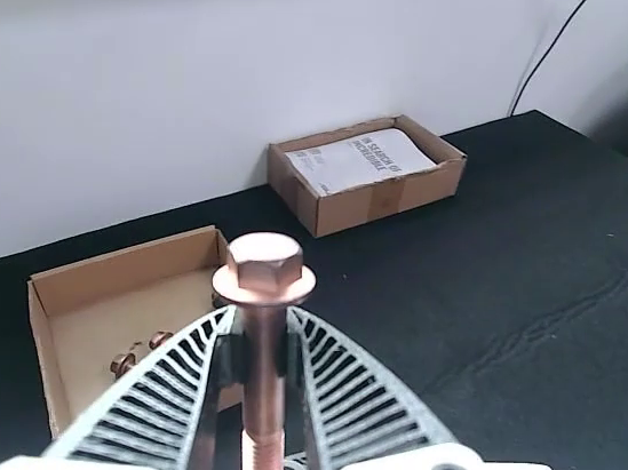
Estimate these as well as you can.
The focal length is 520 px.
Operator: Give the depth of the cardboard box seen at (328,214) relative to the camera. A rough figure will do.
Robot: About 50 centimeters from the camera.
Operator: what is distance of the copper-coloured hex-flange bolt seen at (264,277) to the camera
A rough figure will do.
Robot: I'd estimate 11 centimeters.
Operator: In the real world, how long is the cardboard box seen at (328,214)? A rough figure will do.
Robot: Estimated 20 centimeters.
